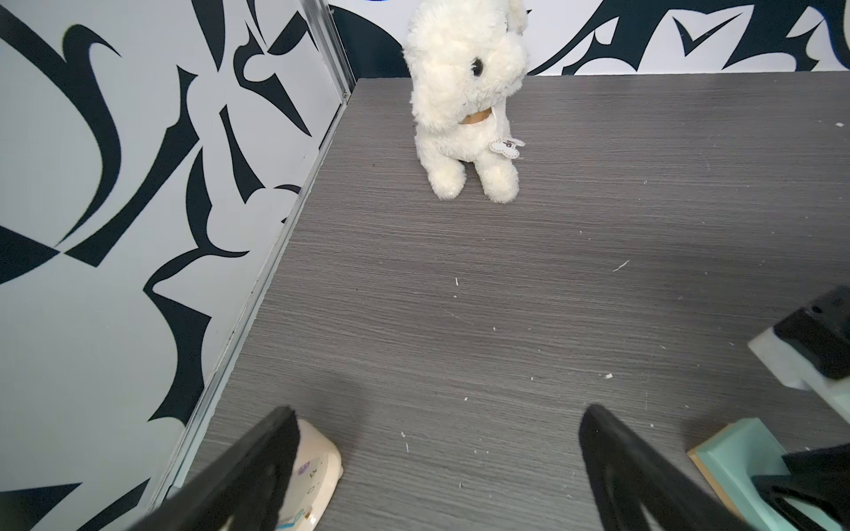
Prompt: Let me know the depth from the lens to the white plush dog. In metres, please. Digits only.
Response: 0.249

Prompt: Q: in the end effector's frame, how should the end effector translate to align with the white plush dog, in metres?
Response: 0.027 to the right and 0.119 up

